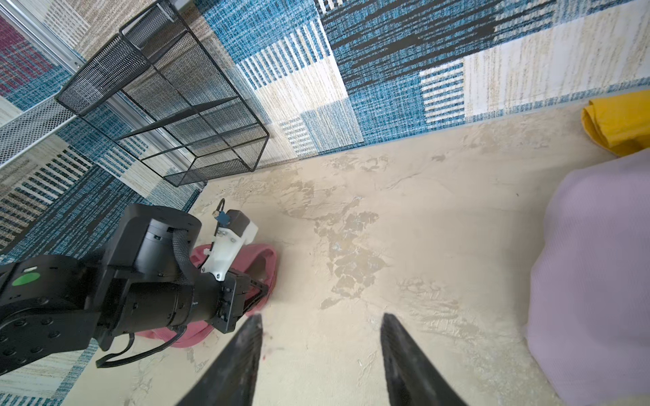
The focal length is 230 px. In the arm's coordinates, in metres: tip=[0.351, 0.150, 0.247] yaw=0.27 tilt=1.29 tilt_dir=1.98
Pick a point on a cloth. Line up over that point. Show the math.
Cloth: pixel (587, 334)
Going straight down, the gripper lands at: (416, 400)
Offset right in the image ≈ 0.156 m
Offset up in the image ≈ 0.030 m
Image right, in the arm's axes = (cos(yaw), sin(yaw)) = (cos(0.27), sin(0.27)) = (0.964, 0.267)
Image up, in the arm's axes = (-sin(yaw), cos(yaw)) = (-0.267, 0.964)
Move = offset right * image right + offset up * image up = 0.156 * (0.964, 0.267) + 0.030 * (-0.267, 0.964) = (0.142, 0.071) m
New position = tip + move = (0.351, 0.150) + (0.142, 0.071) = (0.493, 0.221) m
Distance to move = sqrt(0.142^2 + 0.071^2) = 0.159 m
Already lined up (within 0.02 m)? 0.159 >= 0.02, so no
